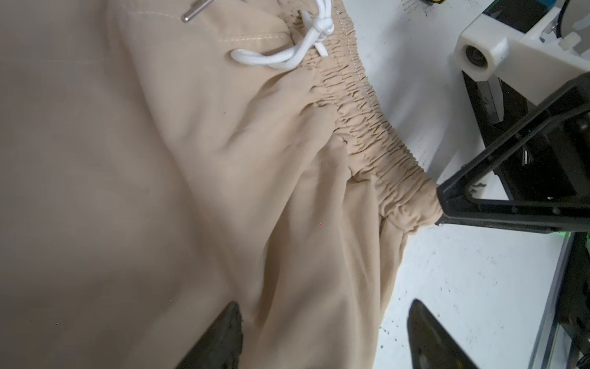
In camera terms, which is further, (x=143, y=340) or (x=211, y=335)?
(x=143, y=340)

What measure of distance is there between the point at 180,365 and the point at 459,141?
25.1 centimetres

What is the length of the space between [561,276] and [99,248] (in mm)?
380

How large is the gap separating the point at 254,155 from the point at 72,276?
3.64 inches

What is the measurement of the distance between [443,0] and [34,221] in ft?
1.102

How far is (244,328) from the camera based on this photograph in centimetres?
13.9

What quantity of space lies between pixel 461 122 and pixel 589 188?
145 mm

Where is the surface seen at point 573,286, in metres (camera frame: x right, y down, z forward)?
(0.269, 0.092, 0.233)

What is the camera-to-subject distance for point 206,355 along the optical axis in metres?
0.075

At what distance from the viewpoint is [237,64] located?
14.4 centimetres

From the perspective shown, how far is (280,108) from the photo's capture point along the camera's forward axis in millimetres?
147

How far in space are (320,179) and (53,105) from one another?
13.5cm

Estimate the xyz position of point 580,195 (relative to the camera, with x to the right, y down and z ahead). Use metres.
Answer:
(0.130, 0.005, 0.107)

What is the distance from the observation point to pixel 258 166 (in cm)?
13.7

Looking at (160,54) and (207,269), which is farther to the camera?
(207,269)

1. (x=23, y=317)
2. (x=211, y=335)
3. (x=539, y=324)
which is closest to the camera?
(x=211, y=335)

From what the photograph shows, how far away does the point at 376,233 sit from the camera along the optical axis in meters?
0.160

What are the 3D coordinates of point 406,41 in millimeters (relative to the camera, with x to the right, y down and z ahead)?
(105, -125, 226)

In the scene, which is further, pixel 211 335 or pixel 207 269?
pixel 207 269

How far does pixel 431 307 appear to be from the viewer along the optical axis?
190 mm

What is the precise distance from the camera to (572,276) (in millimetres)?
238

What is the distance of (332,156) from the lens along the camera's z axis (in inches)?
6.20

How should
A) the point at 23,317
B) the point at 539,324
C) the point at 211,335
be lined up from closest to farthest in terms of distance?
1. the point at 211,335
2. the point at 23,317
3. the point at 539,324
